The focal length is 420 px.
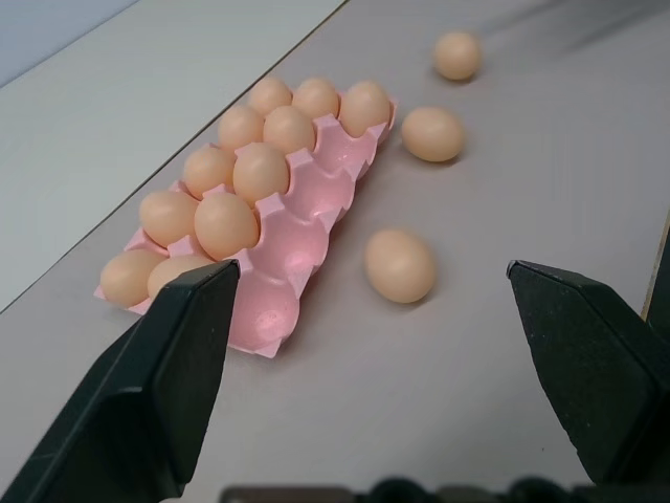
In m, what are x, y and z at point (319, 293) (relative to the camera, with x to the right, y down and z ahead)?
(-0.009, 0.025, 0.254)

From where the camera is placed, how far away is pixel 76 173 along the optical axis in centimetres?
37.9

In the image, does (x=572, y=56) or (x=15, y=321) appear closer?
(x=15, y=321)

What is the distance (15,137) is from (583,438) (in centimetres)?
56.4

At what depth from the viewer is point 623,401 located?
6.4 centimetres

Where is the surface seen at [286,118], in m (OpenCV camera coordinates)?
(-0.035, -0.096, 0.294)

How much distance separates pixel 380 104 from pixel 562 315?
0.25 meters

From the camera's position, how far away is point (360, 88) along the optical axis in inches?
11.98

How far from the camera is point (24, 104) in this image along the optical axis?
1.599ft

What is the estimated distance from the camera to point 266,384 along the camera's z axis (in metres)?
0.22

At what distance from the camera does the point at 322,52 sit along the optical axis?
43.2 cm

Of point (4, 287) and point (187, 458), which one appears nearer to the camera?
point (187, 458)

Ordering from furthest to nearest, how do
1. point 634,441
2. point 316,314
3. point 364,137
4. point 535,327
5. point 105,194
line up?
point 105,194 > point 364,137 > point 316,314 > point 535,327 > point 634,441

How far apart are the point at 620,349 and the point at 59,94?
1.966 feet

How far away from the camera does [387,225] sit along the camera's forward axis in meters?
0.28

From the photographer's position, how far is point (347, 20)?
0.47 m

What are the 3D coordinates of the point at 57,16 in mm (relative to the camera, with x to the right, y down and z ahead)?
(-384, -328, 562)

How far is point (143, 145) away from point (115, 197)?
0.223 feet

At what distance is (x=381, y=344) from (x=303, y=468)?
0.240 feet

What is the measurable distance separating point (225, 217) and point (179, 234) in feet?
0.12

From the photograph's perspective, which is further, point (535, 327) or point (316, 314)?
point (316, 314)

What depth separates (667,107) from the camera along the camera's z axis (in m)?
0.29

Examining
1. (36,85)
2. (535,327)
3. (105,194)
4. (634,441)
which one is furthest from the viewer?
(36,85)
